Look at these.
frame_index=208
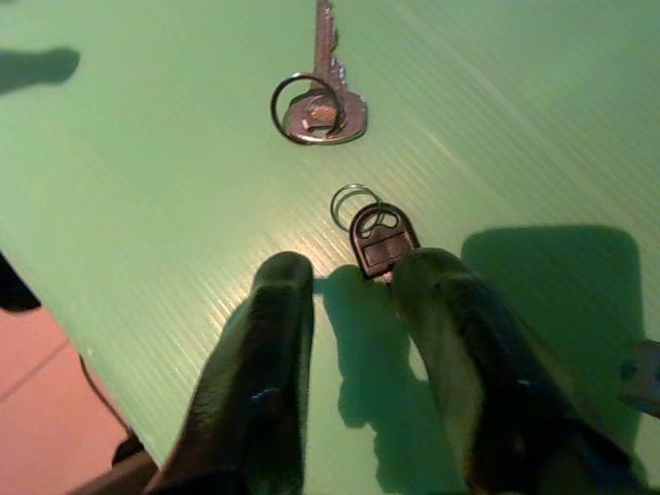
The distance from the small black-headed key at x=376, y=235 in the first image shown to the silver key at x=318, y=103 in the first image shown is 5.2 cm.
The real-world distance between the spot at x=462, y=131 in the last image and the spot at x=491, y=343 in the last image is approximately 9.8 cm.
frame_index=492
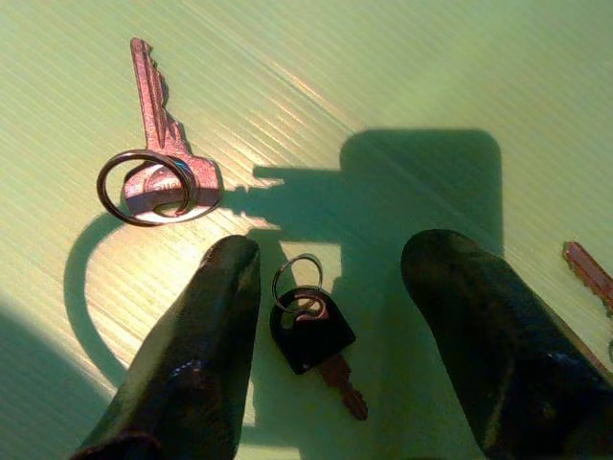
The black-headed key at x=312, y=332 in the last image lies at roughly 10.9 cm from the camera.
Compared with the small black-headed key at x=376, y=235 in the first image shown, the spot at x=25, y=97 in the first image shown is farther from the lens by 3.0 cm.
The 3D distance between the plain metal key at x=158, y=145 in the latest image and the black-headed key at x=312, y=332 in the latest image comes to 6.9 cm.
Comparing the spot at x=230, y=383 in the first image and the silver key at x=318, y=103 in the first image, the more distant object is the silver key at x=318, y=103 in the first image.
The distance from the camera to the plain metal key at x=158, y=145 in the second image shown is 11.0 cm.
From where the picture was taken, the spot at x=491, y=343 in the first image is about 6.2 cm away.
